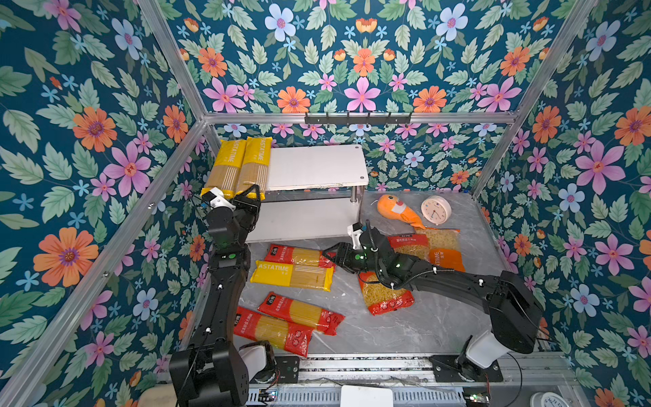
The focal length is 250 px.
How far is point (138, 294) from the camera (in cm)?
69.2
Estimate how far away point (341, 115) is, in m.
0.94
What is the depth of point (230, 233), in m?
0.57
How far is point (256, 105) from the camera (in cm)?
92.7
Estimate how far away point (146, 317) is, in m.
0.72
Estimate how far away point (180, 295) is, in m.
0.86
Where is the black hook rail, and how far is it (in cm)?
(328, 120), 93.5 cm
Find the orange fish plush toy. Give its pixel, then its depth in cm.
(388, 204), 106.6 cm
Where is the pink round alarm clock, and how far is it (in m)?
(437, 209), 1.057 m
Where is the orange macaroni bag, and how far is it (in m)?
(444, 249), 0.983 m
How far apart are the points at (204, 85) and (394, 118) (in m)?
0.69
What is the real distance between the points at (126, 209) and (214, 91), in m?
0.50
